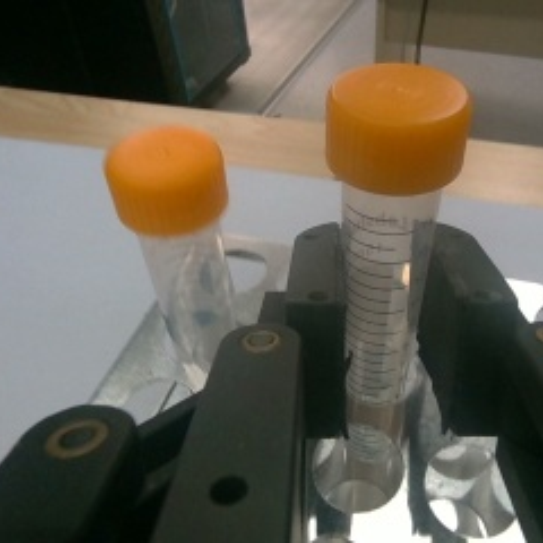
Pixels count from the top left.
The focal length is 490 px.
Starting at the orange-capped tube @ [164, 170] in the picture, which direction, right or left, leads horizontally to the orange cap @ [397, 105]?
right
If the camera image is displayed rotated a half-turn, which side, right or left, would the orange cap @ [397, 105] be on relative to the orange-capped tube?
left
